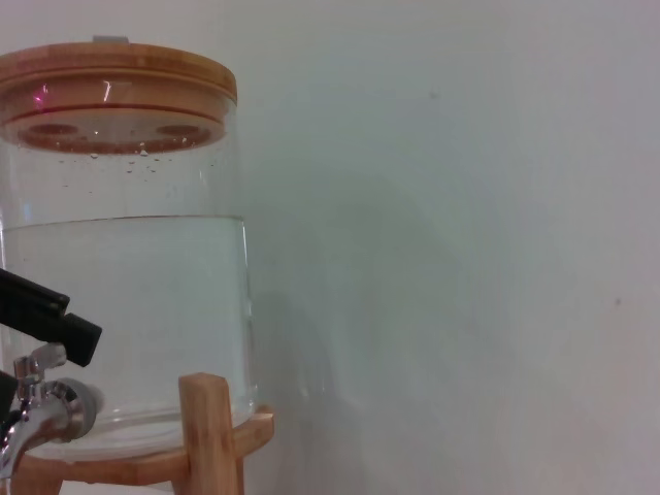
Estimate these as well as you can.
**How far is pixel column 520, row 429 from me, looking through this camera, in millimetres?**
419 millimetres

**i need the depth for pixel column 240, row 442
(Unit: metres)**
0.356 metres

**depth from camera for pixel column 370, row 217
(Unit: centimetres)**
46.9 centimetres

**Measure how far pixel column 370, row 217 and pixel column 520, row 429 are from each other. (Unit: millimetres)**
181 millimetres

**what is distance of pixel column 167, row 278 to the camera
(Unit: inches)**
13.9 inches

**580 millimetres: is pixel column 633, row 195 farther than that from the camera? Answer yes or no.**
no

